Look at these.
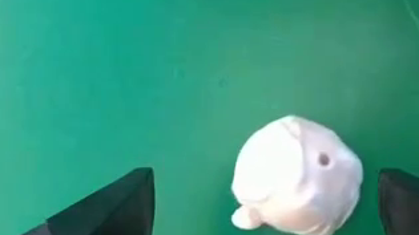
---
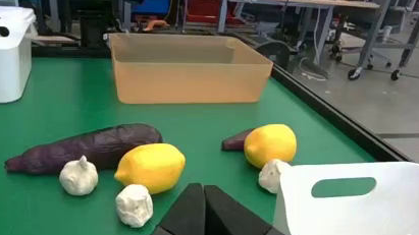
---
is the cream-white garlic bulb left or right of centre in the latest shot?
Left

